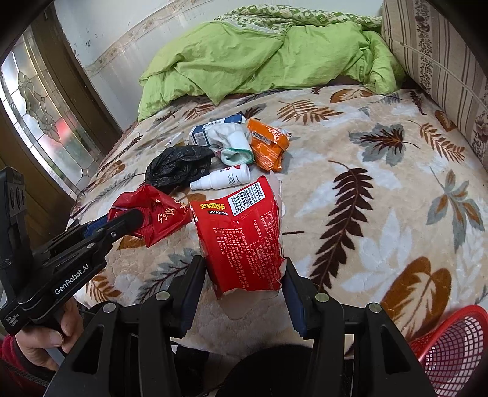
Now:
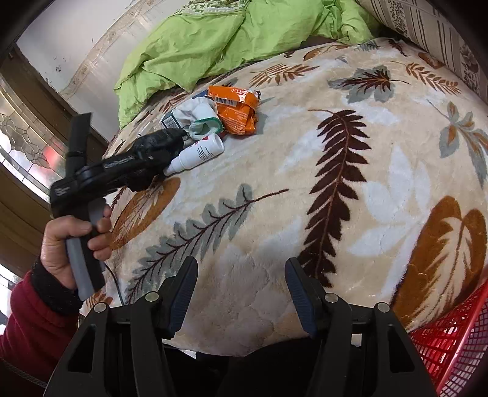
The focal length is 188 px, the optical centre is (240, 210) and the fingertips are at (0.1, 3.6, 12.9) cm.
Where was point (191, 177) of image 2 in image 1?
[217, 197]
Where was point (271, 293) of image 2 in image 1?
[280, 309]
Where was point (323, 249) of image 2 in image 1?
[323, 281]
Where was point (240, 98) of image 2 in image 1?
[275, 139]
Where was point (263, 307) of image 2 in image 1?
[272, 318]
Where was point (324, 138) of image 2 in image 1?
[338, 192]
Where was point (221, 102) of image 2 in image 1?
[257, 137]
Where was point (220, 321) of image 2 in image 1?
[235, 326]
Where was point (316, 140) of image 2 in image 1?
[331, 193]
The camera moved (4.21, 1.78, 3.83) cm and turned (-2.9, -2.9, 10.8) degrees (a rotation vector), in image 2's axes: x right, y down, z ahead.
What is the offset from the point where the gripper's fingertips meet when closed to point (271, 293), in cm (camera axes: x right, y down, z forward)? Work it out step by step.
Match in image 1: (280, 309)
Lens distortion: too large to triangulate
Depth ≈ 13.1 cm
Right of the camera ≈ 2.4 cm
Down from the camera ≈ 6.3 cm
From the fingertips = (right, down, depth) - fingertips = (2.4, 6.3, 13.1) - (0.1, 3.6, 12.9) = (2.3, 2.7, 0.2) cm
Would closing now pinch that exact spot? no
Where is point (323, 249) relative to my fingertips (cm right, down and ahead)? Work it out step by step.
Match in image 1: (323, 281)
Lens distortion: too large to triangulate
Depth ≈ 12.6 cm
Right of the camera ≈ 6.0 cm
Down from the camera ≈ 2.8 cm
From the fingertips = (right, down, depth) - fingertips = (6.0, 2.8, 12.6) - (0.1, 3.6, 12.9) = (5.9, -0.8, -0.3) cm
Would closing now pinch that exact spot? no
